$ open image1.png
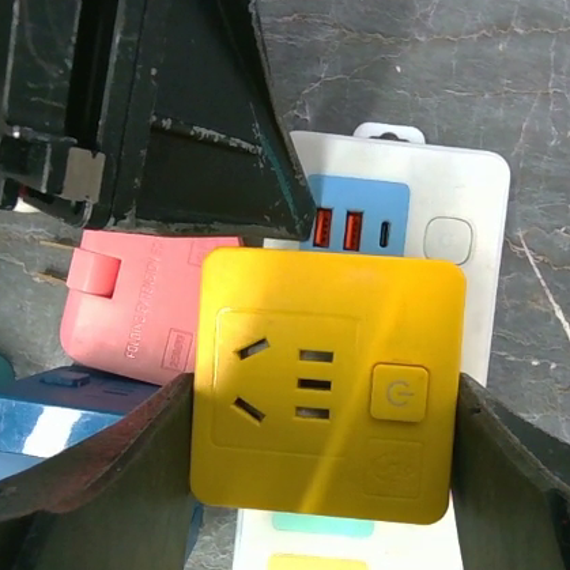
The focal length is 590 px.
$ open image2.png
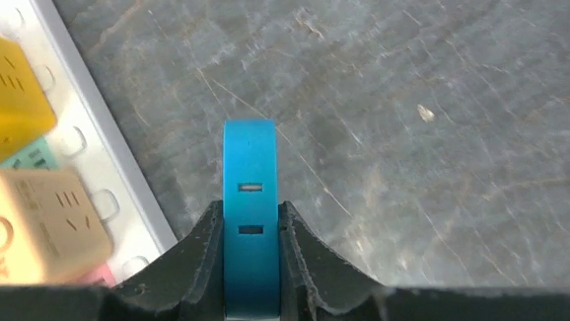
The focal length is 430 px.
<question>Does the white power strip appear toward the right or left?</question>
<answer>left</answer>
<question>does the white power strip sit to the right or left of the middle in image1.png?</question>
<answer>right</answer>
